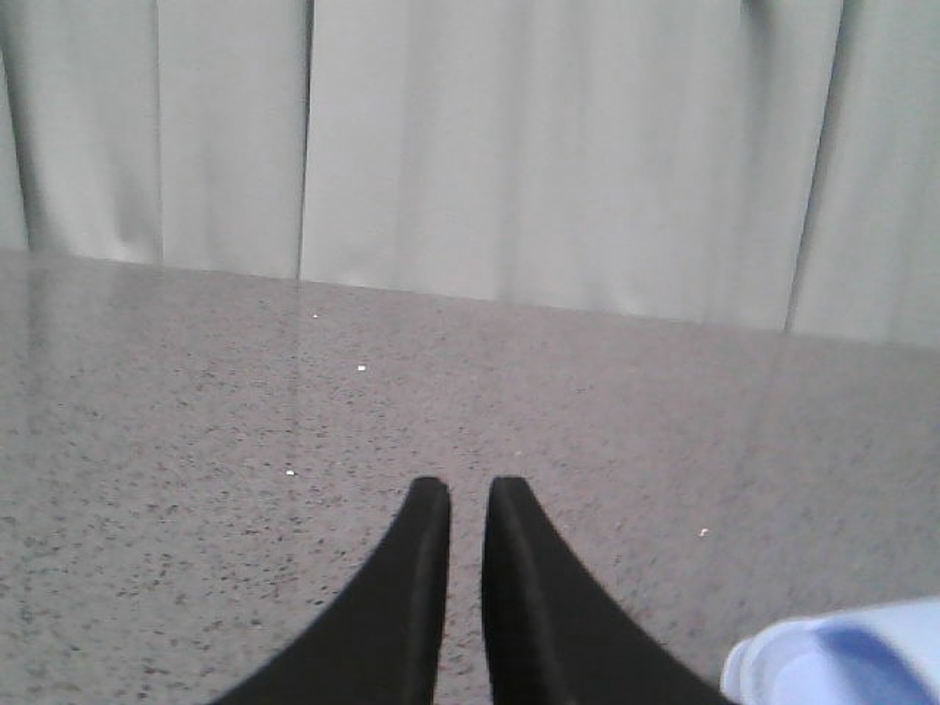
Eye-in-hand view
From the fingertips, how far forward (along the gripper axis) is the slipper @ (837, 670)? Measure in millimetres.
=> 77
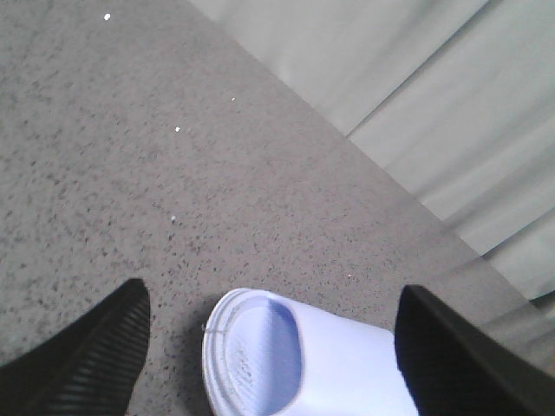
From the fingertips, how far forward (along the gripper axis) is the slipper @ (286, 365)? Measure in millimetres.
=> 90
